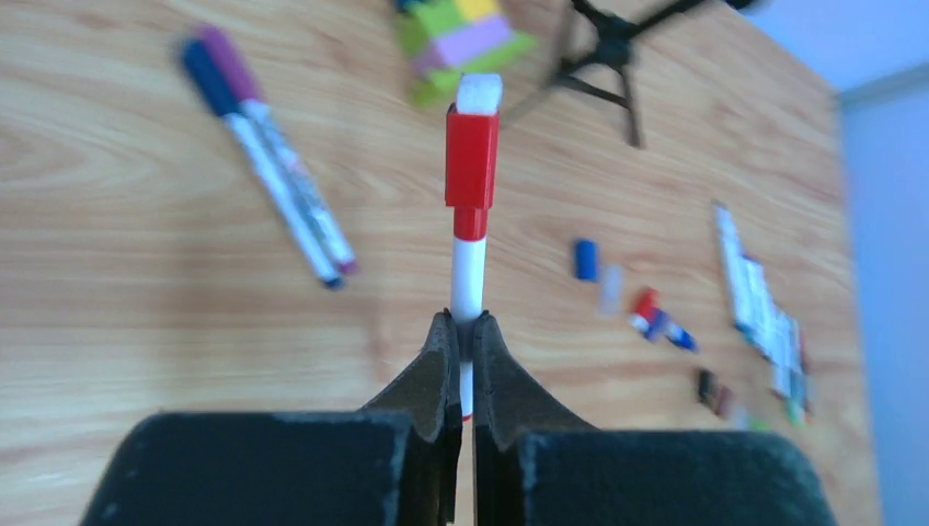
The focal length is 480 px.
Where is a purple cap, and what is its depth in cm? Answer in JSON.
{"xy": [227, 59], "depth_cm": 23.9}
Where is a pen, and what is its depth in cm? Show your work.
Position in the image: (195, 59)
Opposite edges: (185, 44), (338, 287)
Size in pixels = sqrt((338 - 185)^2 + (287 - 44)^2) = 287 px
Physical size: about 14.1 cm
Distance from the camera = focal length * physical size / size in pixels = 480 * 14.1 / 287 = 23.6 cm
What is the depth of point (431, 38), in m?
0.288
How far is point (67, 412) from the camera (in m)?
0.196
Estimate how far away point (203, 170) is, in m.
0.236
